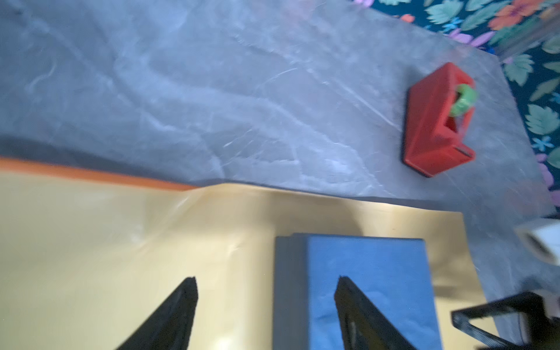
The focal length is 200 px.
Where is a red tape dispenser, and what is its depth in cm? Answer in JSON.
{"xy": [442, 96], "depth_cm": 28.7}
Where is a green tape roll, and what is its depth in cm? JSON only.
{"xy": [467, 92], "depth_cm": 27.5}
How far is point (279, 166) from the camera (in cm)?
23.9
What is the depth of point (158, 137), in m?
0.20
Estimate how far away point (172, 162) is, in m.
0.20
